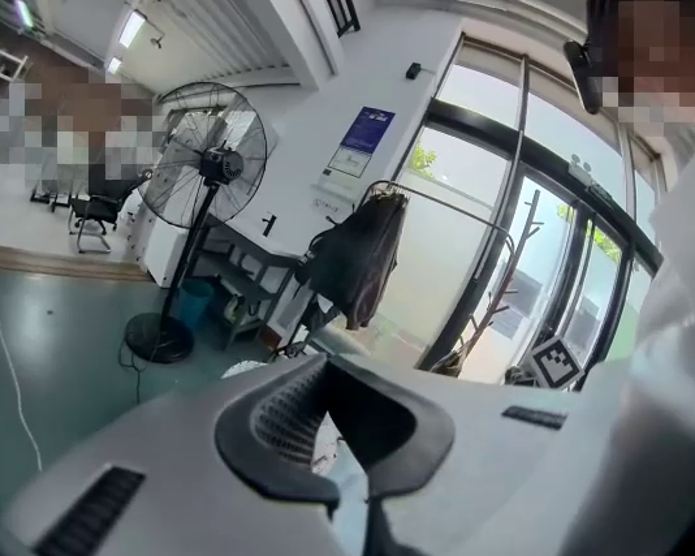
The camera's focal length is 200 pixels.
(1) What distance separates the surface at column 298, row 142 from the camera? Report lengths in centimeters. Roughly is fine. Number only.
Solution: 151
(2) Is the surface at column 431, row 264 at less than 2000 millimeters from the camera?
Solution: yes
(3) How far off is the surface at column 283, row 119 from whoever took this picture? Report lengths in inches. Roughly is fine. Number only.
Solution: 62
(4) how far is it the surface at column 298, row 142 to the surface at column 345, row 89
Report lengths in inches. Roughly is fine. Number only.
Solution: 29
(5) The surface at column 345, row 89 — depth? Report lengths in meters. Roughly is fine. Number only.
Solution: 1.42
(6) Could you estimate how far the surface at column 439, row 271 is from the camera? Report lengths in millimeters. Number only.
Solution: 1560
